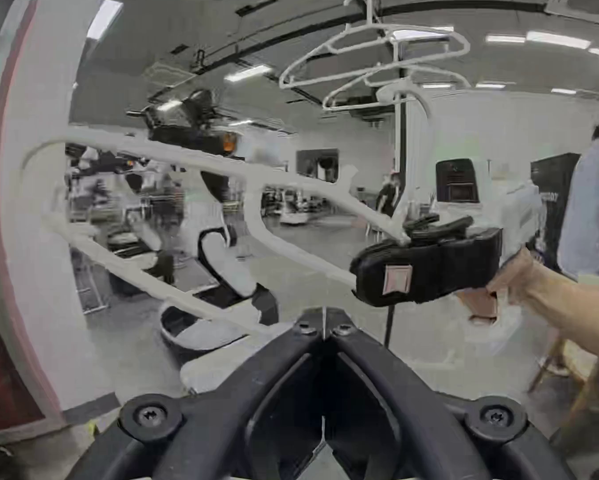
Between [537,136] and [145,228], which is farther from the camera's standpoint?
[537,136]

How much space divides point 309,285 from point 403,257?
2.61 m

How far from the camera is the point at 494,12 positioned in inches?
67.73

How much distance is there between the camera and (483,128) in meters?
3.32

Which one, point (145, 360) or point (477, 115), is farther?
point (477, 115)

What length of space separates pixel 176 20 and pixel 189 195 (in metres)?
4.09

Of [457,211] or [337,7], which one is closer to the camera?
[457,211]

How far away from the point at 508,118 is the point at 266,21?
15.193 ft

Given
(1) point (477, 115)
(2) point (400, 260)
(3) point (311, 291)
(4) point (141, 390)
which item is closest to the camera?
(2) point (400, 260)

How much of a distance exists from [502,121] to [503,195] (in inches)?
193.68

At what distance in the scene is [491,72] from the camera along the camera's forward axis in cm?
289.5

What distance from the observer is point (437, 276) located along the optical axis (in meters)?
0.16

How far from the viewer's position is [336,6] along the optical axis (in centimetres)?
266.0

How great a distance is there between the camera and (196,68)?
402.7 centimetres

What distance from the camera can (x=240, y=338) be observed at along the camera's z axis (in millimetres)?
1168

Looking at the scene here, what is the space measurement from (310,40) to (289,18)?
1.839 feet

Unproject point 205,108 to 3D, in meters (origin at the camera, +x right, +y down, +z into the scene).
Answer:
(-0.506, -0.660, 1.132)

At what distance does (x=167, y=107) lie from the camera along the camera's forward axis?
15.568 feet

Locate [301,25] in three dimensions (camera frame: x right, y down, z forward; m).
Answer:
(-0.043, -3.486, 3.115)

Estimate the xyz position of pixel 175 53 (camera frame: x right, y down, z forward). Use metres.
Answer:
(-2.542, -3.463, 3.614)

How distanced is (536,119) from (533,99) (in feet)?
1.36

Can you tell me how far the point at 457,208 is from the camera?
19.2 centimetres

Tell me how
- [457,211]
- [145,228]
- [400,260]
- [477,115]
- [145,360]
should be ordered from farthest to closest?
[477,115]
[145,228]
[145,360]
[457,211]
[400,260]
